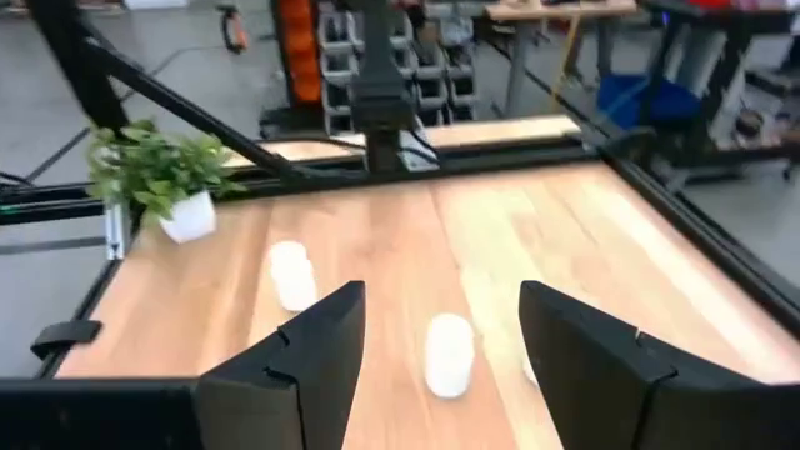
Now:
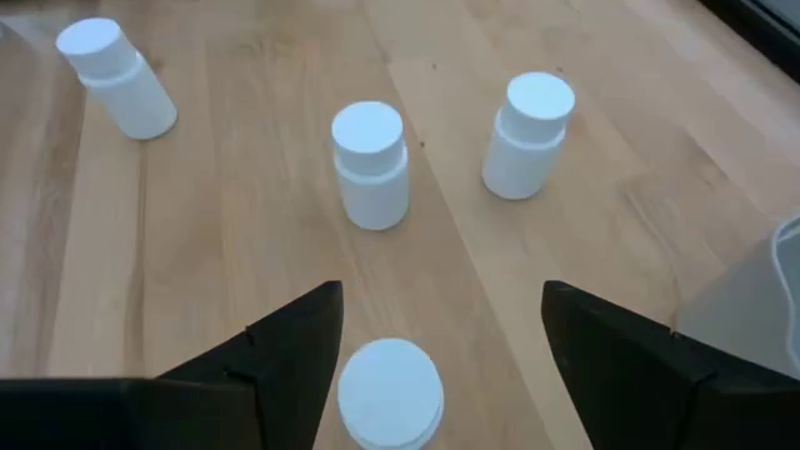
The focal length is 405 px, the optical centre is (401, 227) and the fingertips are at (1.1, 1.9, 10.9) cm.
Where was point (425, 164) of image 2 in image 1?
[483, 351]
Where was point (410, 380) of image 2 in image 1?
out of view
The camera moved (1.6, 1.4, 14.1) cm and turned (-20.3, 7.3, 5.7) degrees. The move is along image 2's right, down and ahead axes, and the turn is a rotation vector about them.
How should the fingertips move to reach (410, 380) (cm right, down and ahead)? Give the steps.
Same point in image 1: out of view, so can't triangulate
Depth ~ 13.7 cm
Right of the camera = (x - centre x) * depth / focal length = (410 - 401) * 13.7 / 405 = 0.3 cm
Down from the camera = (y - centre y) * depth / focal length = (380 - 227) * 13.7 / 405 = 5.2 cm
From the fingertips = (right, down, depth) - fingertips = (0.3, 5.2, 13.7) - (1.1, 1.9, 10.9) = (-0.8, 3.3, 2.8) cm
Would the fingertips close on that exact spot? no
